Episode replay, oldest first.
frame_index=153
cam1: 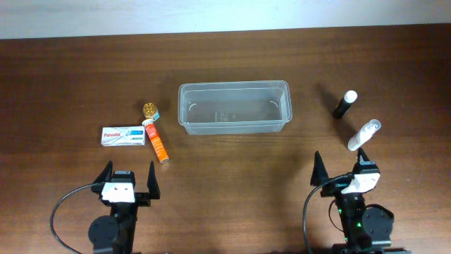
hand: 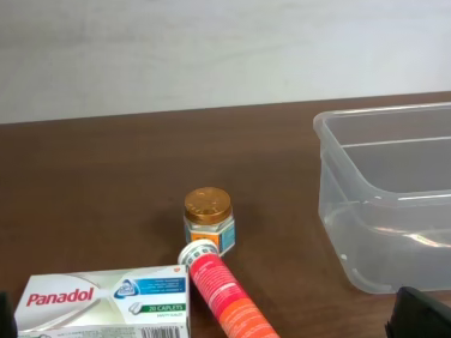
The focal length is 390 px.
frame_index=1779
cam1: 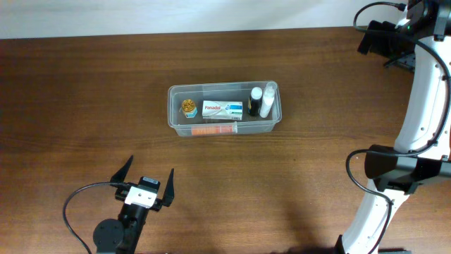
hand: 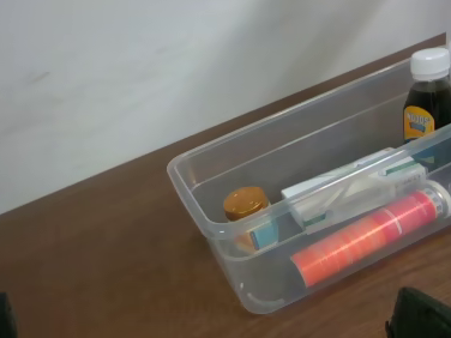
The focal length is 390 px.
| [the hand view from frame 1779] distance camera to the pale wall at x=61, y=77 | 553 mm |
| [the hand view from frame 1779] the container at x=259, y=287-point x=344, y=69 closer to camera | The container at x=259, y=287 |
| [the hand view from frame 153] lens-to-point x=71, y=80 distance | 587 mm |
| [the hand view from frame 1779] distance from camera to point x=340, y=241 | 292 mm |
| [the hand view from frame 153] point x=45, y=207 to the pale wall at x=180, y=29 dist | 317 mm |
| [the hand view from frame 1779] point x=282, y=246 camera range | 274 mm |
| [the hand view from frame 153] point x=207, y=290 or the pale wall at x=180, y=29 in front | Point x=207, y=290 |
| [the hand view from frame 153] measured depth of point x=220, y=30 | 570 mm |
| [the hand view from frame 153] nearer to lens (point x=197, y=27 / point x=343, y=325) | Point x=343, y=325 |
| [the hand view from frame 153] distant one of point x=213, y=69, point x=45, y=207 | Point x=213, y=69 |
